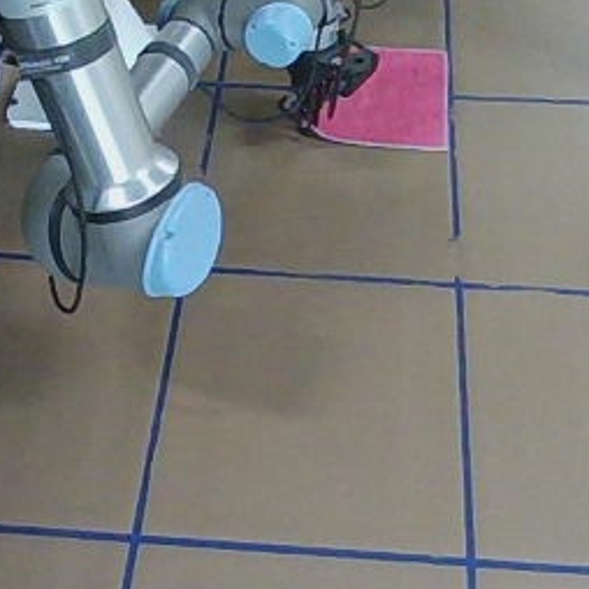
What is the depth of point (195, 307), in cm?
121.3
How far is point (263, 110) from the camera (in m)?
1.44
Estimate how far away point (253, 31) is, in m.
1.07
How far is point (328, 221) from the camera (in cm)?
130.5
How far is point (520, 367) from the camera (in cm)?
115.7
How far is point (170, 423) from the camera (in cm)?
111.0
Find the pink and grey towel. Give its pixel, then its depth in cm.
(402, 100), 144.8 cm
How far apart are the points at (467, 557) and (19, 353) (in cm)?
64.5
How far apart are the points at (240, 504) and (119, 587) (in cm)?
17.0
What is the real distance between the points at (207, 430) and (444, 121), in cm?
67.1
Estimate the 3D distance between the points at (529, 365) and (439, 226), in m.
0.27
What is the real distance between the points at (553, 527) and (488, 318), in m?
0.30
